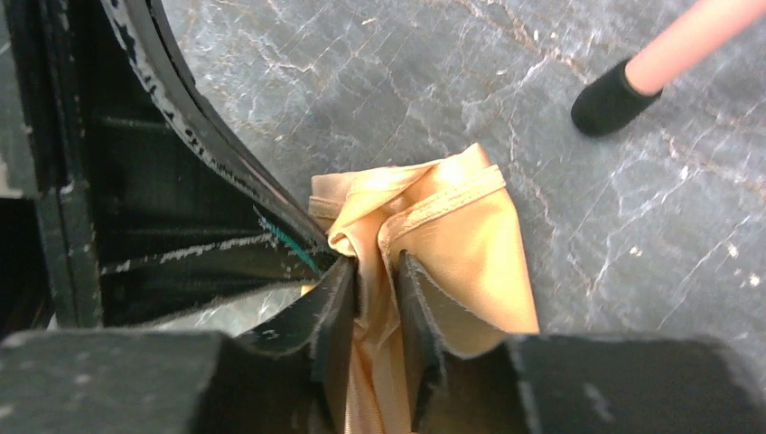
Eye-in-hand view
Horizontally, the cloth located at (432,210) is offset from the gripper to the right.
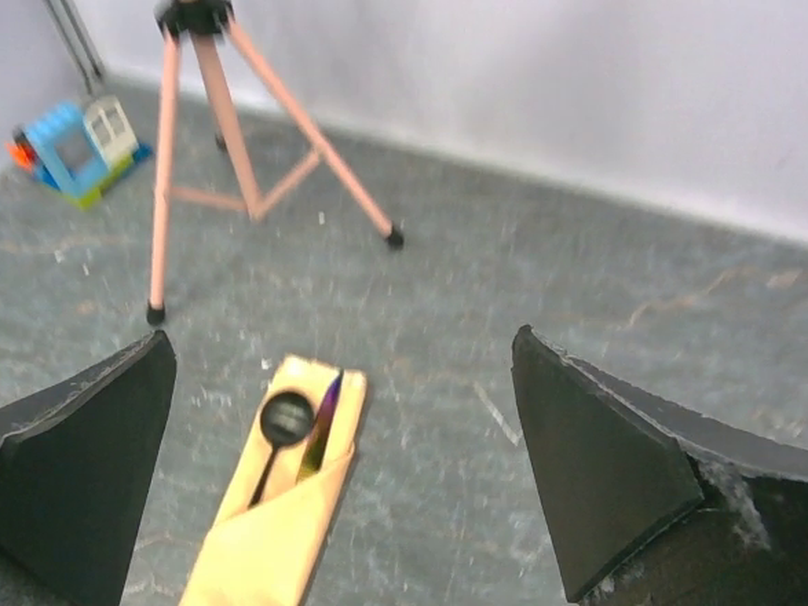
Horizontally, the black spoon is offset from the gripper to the left.
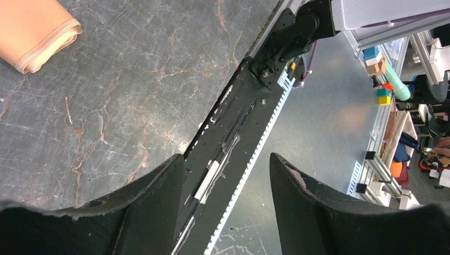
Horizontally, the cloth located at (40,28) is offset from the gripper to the left.
